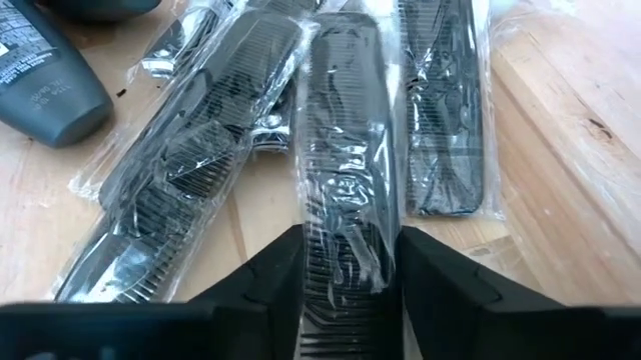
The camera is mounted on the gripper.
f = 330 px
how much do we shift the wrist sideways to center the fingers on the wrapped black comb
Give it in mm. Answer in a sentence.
In the left-right direction, the wrapped black comb is displaced from the claw by 3 millimetres left.
